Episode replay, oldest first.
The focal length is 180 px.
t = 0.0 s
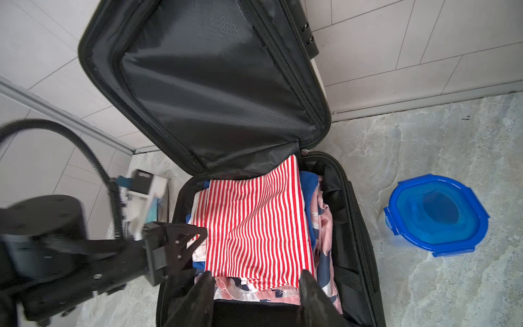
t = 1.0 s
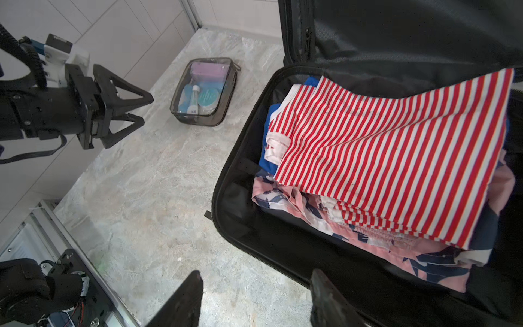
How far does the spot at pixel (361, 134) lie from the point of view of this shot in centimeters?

30.3 cm

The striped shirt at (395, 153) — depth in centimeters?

24.8 cm

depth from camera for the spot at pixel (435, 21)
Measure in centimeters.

25.3 cm

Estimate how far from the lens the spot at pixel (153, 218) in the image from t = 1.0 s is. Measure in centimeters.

43.7 cm

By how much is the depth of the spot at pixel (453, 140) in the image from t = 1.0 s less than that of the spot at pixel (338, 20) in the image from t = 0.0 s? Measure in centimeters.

8.6 cm

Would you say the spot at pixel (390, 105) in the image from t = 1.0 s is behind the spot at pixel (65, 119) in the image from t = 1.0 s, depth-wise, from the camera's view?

yes

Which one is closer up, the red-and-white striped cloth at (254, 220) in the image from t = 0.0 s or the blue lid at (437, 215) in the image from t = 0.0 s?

the blue lid

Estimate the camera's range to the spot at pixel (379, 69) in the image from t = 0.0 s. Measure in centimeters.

37.1 cm

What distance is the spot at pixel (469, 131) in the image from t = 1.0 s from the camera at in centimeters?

20.9 cm

